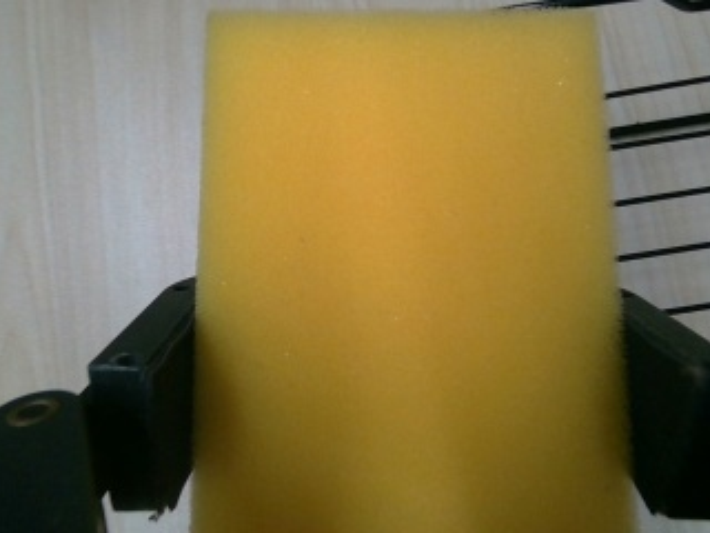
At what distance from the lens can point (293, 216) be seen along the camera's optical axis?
0.068 m

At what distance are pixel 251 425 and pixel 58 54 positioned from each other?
0.212m

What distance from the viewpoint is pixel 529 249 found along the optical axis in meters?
0.068

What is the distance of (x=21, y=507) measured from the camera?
45mm

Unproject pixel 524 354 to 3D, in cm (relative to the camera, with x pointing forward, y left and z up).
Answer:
(6.7, -2.3, -1.2)

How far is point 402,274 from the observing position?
0.221ft

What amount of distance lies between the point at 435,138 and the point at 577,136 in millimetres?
21

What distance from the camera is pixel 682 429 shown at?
61 millimetres

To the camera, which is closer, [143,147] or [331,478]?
[331,478]

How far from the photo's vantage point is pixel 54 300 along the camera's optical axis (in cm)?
18.4

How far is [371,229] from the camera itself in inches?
2.67

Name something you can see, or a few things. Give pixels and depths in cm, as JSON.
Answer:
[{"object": "sponge", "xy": [402, 278], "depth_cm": 6.7}]

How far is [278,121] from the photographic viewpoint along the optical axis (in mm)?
70

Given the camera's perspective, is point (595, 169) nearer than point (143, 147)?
Yes

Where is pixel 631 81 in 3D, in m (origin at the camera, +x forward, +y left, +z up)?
(0.196, -0.112, 0.075)

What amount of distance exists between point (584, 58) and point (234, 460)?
7.7cm

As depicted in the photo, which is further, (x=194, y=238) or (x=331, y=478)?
(x=194, y=238)

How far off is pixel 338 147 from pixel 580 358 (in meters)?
0.045
